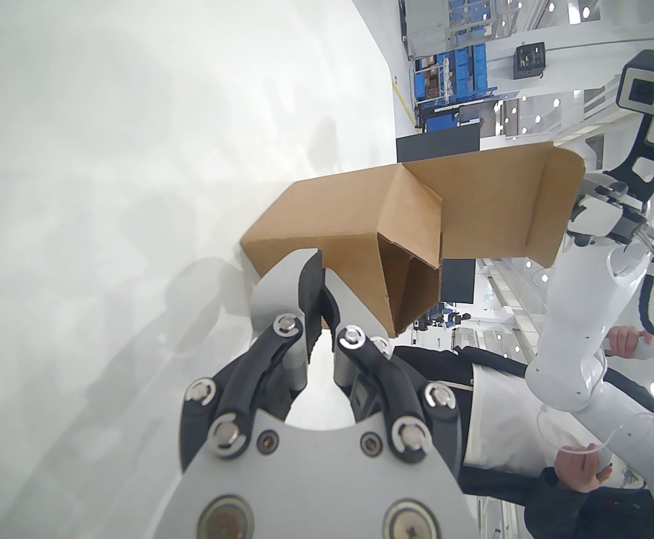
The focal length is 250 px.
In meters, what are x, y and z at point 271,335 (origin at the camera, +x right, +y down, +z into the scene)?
(-0.017, 0.022, 0.088)

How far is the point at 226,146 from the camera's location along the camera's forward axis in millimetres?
140

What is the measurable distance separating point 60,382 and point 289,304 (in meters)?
0.084

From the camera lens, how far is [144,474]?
99mm

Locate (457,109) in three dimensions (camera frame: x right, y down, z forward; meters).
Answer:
(3.176, -3.738, 5.379)

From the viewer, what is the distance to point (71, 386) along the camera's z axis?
7.9 centimetres

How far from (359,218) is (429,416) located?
97mm

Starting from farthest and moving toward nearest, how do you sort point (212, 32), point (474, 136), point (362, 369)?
point (474, 136) > point (212, 32) > point (362, 369)

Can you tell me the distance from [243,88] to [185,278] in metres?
0.125

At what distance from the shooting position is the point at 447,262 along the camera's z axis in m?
1.060

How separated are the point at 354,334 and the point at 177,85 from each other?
0.141m

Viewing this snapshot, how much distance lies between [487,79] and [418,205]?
7401 mm

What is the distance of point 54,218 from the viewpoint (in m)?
0.076

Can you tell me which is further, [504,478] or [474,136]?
[474,136]

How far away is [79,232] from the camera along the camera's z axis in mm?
82

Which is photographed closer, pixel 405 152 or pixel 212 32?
pixel 212 32

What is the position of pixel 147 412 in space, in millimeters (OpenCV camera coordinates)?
(-75, 61, 102)

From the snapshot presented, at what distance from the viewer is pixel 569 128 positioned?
16.380ft

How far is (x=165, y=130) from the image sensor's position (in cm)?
10.8

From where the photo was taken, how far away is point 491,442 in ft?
1.988

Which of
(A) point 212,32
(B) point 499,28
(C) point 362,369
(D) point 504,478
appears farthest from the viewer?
(B) point 499,28

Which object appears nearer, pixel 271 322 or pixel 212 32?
pixel 271 322
